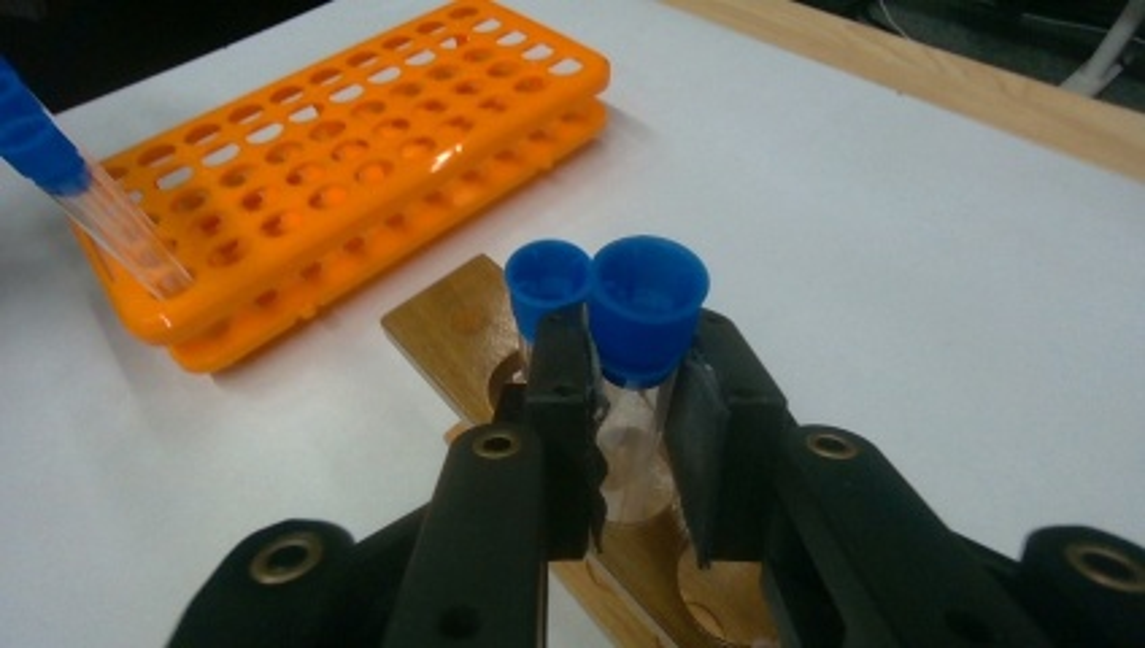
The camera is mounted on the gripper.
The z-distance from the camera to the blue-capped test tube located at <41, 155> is 16cm.
